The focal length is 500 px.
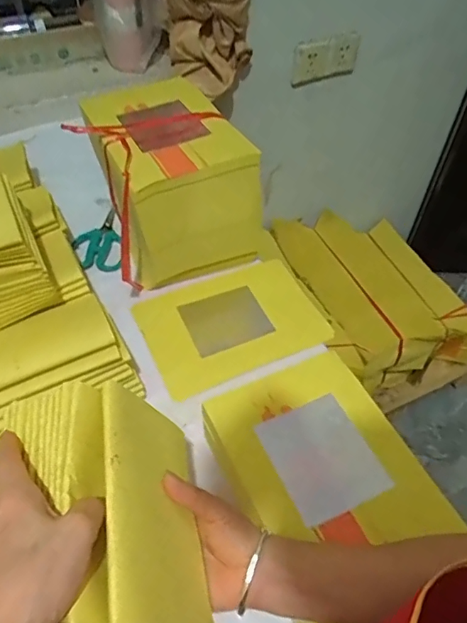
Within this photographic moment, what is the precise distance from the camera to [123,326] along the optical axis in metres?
0.652

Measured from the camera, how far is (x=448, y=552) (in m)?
0.336

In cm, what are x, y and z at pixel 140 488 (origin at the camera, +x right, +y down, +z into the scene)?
(-6.3, 12.0, 33.6)

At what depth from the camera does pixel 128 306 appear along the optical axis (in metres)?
0.675

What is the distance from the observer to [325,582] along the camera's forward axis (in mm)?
354

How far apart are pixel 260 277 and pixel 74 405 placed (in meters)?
0.406

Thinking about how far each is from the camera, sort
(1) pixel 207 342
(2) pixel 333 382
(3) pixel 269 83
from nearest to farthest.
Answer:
(2) pixel 333 382, (1) pixel 207 342, (3) pixel 269 83

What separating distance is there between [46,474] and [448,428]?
1.489 m

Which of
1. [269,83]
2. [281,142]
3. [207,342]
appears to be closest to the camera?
[207,342]

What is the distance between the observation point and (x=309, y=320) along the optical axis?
688 mm

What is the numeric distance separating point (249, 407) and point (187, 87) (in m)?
0.446

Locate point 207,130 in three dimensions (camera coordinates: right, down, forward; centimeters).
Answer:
(-3.2, -22.7, 62.1)

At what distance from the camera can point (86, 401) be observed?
35.2 cm

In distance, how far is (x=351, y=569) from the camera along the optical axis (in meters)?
0.351

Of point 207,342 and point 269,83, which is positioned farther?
point 269,83

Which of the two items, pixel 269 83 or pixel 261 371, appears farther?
pixel 269 83

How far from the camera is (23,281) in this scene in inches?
20.24

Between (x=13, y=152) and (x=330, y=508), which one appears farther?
(x=13, y=152)

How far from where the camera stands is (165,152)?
592 mm

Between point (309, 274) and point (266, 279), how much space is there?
2.133ft

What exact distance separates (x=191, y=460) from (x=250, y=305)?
0.246 metres

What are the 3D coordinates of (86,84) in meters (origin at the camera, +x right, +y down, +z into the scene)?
(-0.301, -0.467, 1.020)

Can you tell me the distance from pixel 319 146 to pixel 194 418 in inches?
48.07
